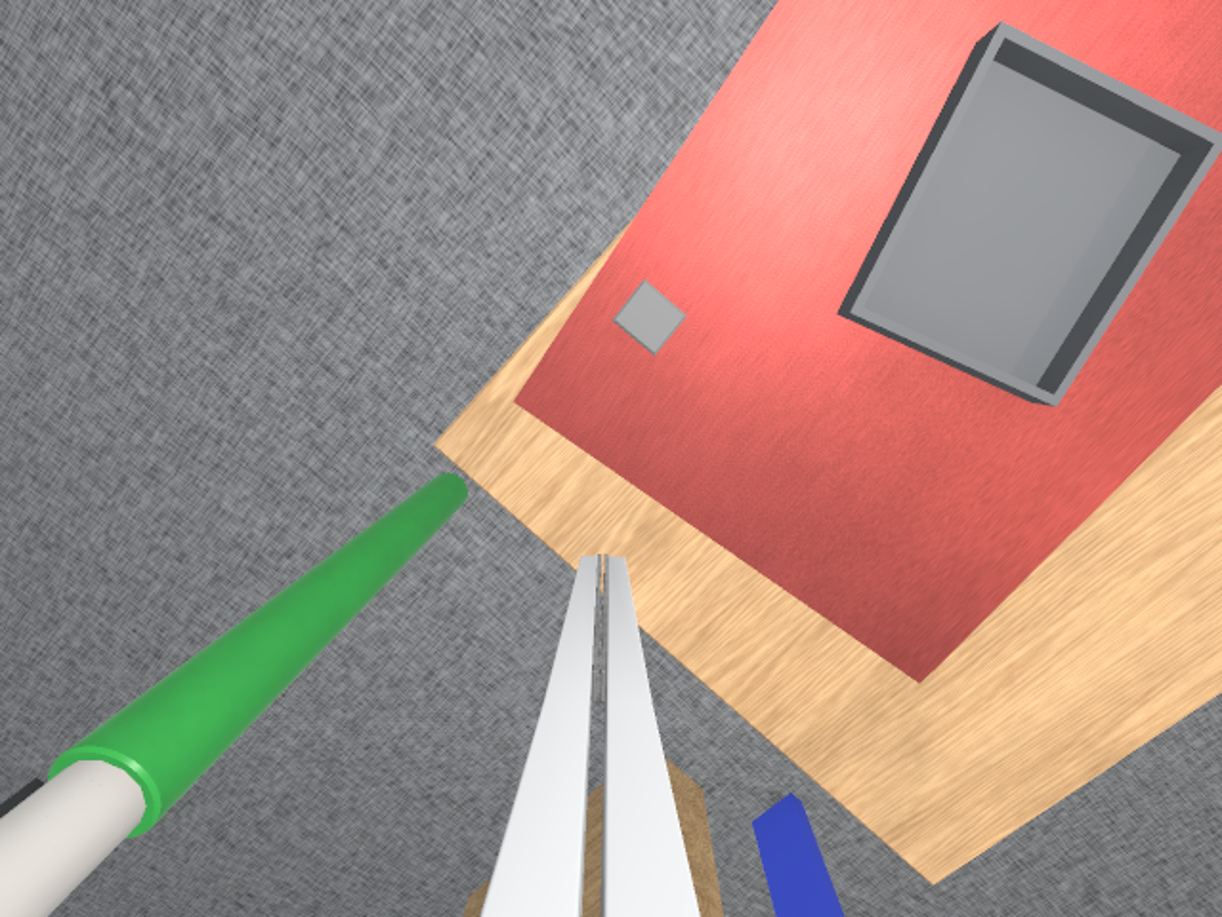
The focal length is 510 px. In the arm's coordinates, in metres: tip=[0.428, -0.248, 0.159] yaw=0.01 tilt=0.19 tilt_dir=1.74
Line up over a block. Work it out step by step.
Block: pixel (650, 318)
Where the gripper would land: (617, 424)
Gap right in the image: about 0.017 m
Gap up in the image: about 0.068 m
Image right, in the arm's axes = (cos(yaw), sin(yaw)) = (cos(0.01), sin(0.01)) = (1.000, 0.010)
Image up, in the arm's axes = (-sin(yaw), cos(yaw)) = (-0.010, 1.000)
Move = gap right * image right + gap up * image up = 0.017 * (1.000, 0.010) + 0.068 * (-0.010, 1.000) = (0.016, 0.068) m
Goal = tip + move = (0.428, -0.248) + (0.016, 0.068) = (0.444, -0.180) m
Length of the move = sqrt(0.016^2 + 0.068^2) = 0.070 m
Already lined up (within 0.02 m)? 0.070 >= 0.02, so no
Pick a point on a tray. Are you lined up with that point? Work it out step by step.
Tray: pixel (1028, 216)
Where the gripper would land: (617, 424)
Gap right in the image: about 0.237 m
Gap up in the image: about 0.133 m
Image right, in the arm's axes = (cos(yaw), sin(yaw)) = (cos(0.01), sin(0.01)) = (1.000, 0.010)
Image up, in the arm's axes = (-sin(yaw), cos(yaw)) = (-0.010, 1.000)
Move = gap right * image right + gap up * image up = 0.237 * (1.000, 0.010) + 0.133 * (-0.010, 1.000) = (0.236, 0.135) m
Goal = tip + move = (0.428, -0.248) + (0.236, 0.135) = (0.664, -0.113) m
Length of the move = sqrt(0.236^2 + 0.135^2) = 0.272 m
Lined up (within 0.02 m)? 0.272 >= 0.02, so no
